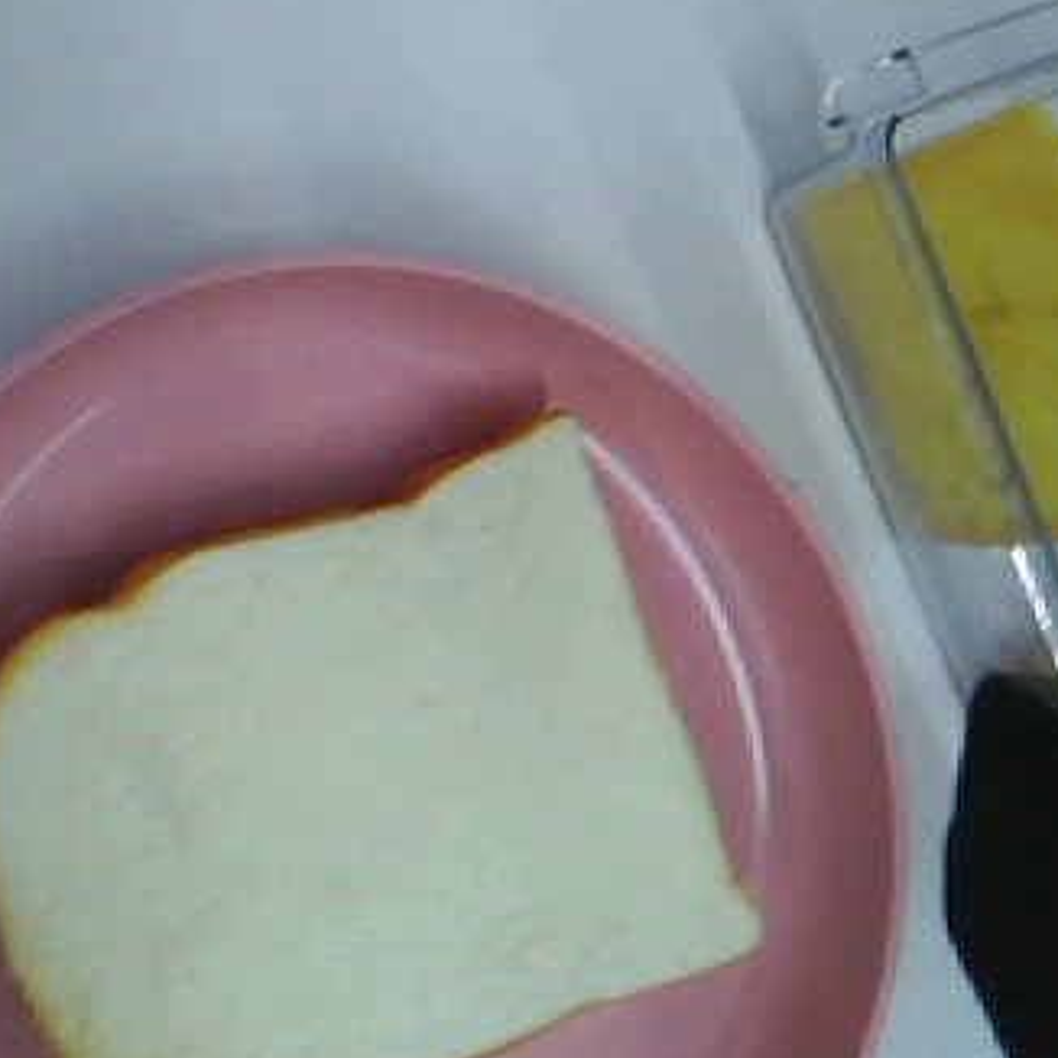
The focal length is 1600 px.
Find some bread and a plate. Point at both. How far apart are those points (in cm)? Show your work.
Bread: pixel (342, 806), depth ~ 28.4 cm
Plate: pixel (264, 391), depth ~ 31.2 cm
Gap in the image plane ~ 7.5 cm
Depth gap = 31.2 - 28.4 = 2.8 cm
Straight-line distance = sqrt(gap in the image plane**2 + depth gap**2) = sqrt(7.5**2 + 2.8**2) = 8.0 cm
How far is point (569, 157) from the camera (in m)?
0.347
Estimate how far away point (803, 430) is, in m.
0.353
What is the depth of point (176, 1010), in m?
0.273
